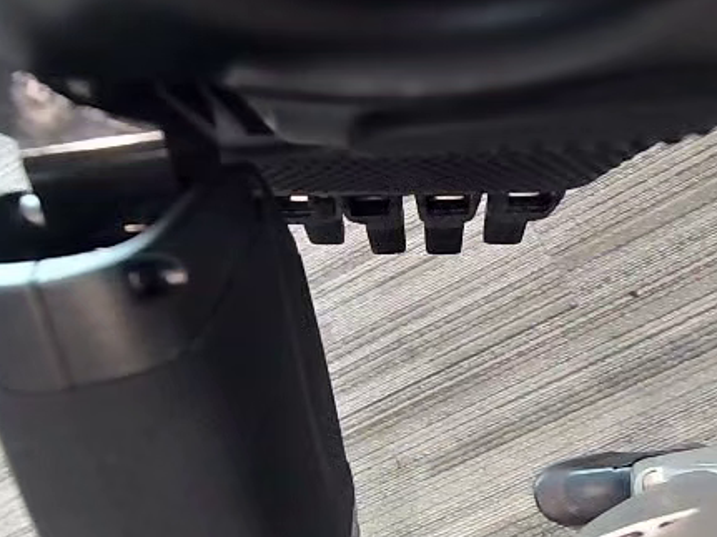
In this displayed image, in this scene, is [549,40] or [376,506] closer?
[549,40]

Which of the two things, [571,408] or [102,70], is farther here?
[571,408]

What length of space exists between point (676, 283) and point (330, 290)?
1.335 ft

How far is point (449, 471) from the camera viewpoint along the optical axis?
0.56m

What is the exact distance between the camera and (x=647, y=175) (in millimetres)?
574

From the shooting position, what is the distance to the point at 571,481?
18.70 inches

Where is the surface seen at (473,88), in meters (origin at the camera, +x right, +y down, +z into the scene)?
(0.011, -0.017, 0.050)

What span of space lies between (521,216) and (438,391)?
19.49 inches

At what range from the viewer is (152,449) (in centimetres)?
4.5

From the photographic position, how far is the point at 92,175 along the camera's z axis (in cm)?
4.8

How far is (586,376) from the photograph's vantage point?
54.0cm

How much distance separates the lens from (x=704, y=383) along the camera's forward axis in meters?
0.51

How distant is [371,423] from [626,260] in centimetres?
35.3

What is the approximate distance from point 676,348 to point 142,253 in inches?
23.78

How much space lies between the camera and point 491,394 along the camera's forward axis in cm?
56.6

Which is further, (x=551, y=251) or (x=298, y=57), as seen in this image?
(x=551, y=251)

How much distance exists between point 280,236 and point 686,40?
47 millimetres

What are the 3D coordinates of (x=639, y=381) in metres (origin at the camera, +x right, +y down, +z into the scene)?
(0.308, 0.124, 0.522)

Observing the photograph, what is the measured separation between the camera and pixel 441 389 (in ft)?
1.91

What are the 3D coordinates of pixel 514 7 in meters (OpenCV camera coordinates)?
(0.013, -0.022, 0.044)

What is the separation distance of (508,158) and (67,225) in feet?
0.17
